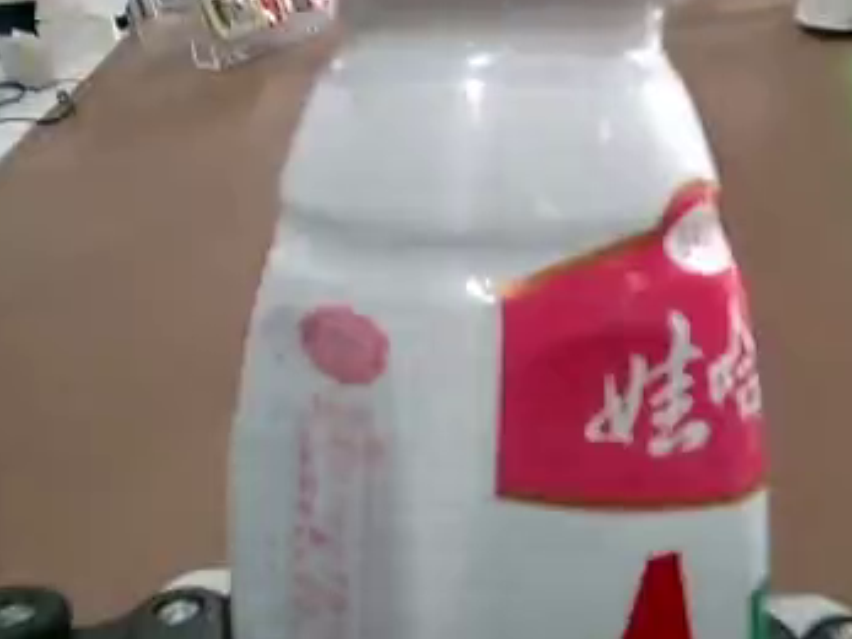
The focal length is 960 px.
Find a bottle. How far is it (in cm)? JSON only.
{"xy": [499, 509], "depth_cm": 8.5}
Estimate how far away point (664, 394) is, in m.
0.086
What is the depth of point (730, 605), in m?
0.092
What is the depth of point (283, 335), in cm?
9.3
